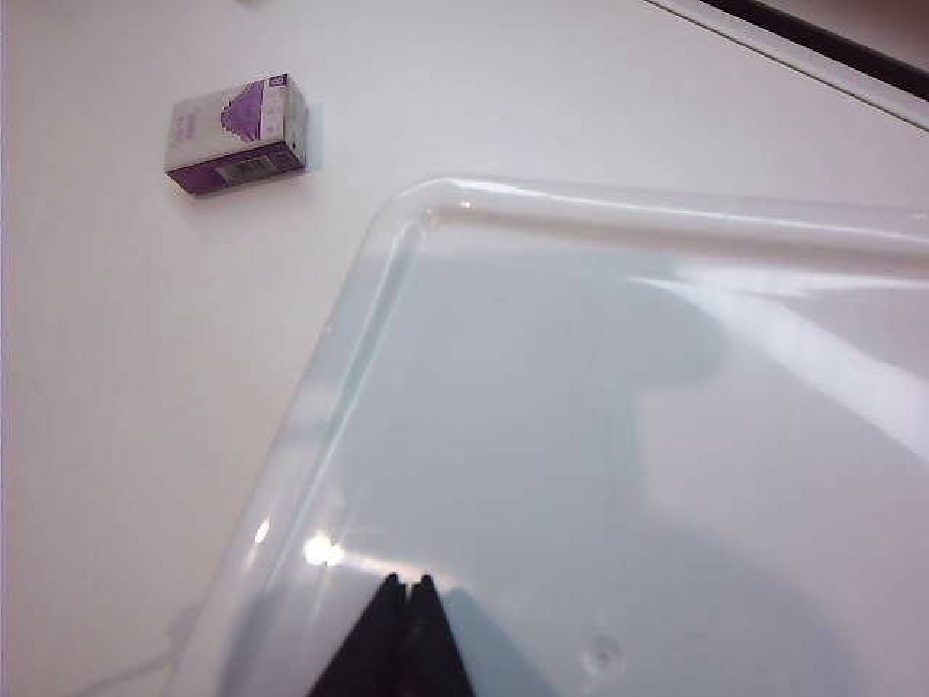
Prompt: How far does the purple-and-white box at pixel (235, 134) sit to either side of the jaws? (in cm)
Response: Approximately 13.1 cm to the left.

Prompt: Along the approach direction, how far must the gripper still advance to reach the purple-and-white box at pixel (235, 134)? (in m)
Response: 0.314 m in the pointing direction.

